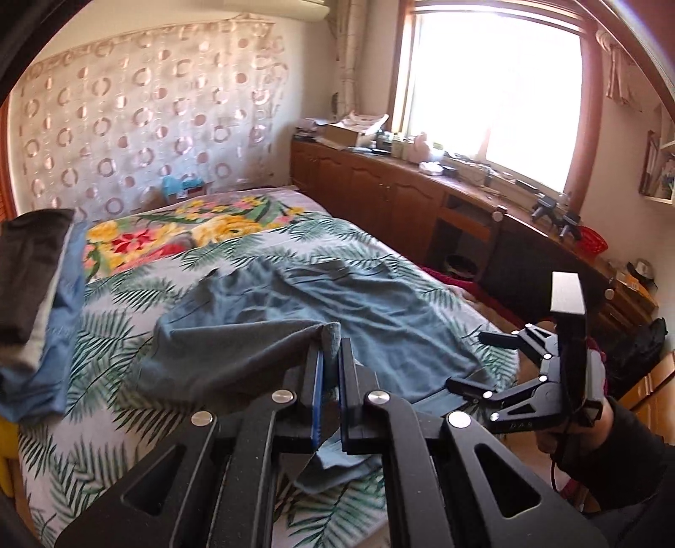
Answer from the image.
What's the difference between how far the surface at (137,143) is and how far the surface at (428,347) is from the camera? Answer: 38.5 inches
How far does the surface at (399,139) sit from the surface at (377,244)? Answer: 60.9 inches
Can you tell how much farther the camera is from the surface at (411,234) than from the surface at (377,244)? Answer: 38.9 inches
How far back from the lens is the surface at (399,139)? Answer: 64.1 inches
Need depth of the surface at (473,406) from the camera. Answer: 9.3 inches
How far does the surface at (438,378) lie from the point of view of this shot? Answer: 10.2 inches
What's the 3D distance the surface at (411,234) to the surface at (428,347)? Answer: 51.0 inches
